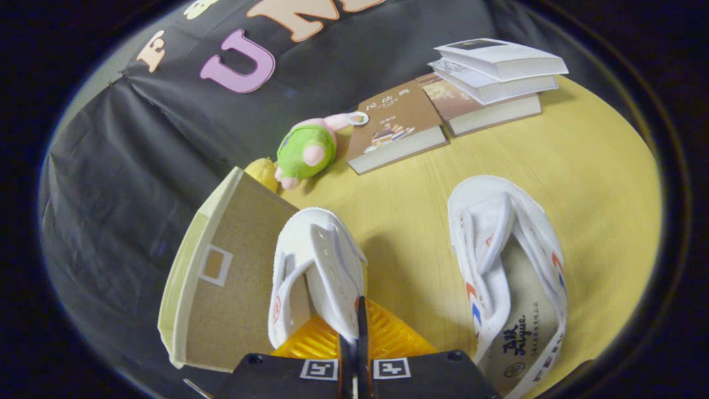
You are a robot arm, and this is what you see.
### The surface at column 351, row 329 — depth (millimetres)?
89 millimetres

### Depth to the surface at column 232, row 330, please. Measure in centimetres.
14.0 centimetres

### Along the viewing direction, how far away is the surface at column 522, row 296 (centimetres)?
11.2 centimetres

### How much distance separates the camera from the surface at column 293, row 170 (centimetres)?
41.5 centimetres

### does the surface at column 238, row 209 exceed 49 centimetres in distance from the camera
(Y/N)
N

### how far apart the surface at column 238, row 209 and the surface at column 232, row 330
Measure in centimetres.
14.9 centimetres

